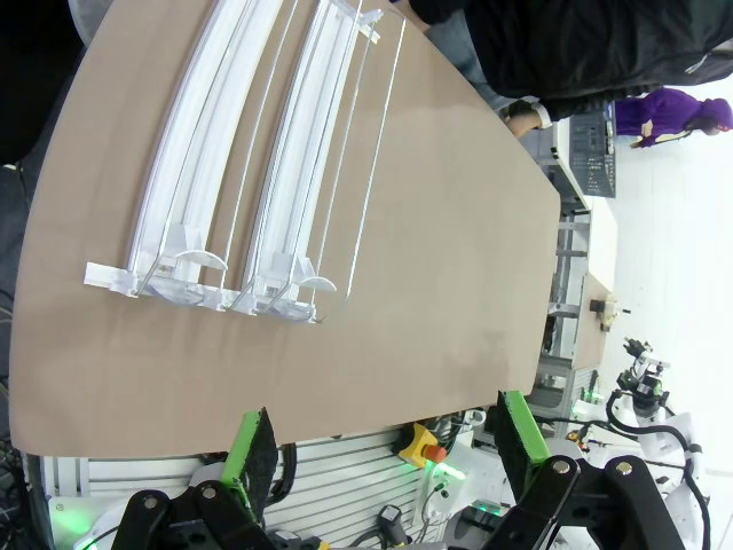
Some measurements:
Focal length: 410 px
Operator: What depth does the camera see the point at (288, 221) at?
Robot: 16 inches
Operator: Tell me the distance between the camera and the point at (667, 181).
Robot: 126 inches
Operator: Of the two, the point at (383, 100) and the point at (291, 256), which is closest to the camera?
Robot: The point at (291, 256)
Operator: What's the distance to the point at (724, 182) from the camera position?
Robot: 111 inches
